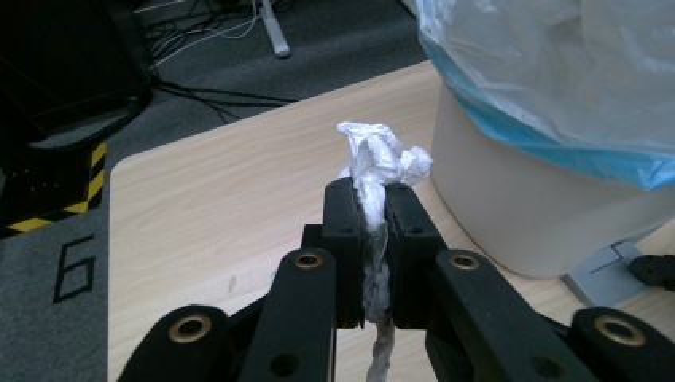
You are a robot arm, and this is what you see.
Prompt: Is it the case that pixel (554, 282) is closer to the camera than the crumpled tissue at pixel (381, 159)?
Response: no

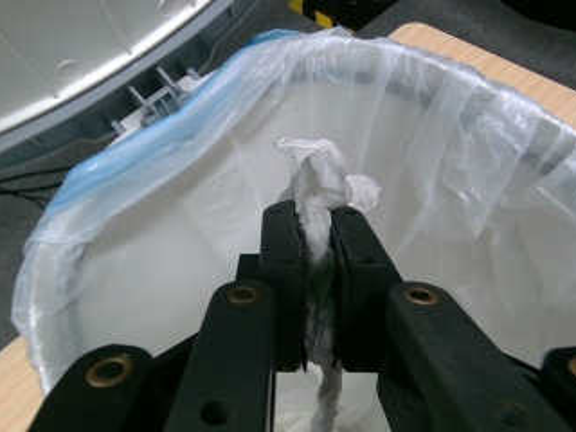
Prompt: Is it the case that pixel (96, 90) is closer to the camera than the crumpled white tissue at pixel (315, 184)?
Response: no

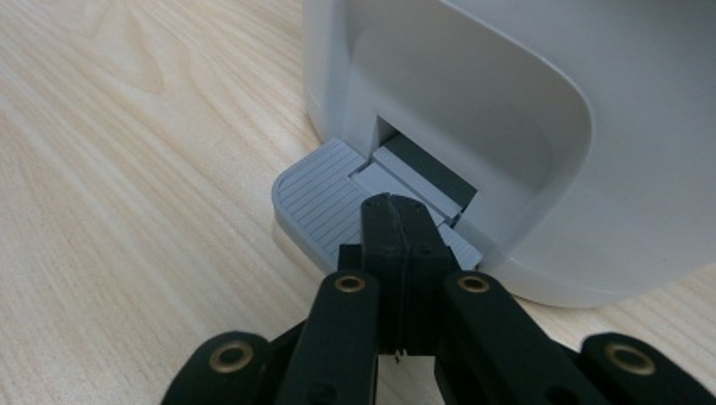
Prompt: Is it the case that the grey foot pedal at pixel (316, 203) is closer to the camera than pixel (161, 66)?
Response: yes

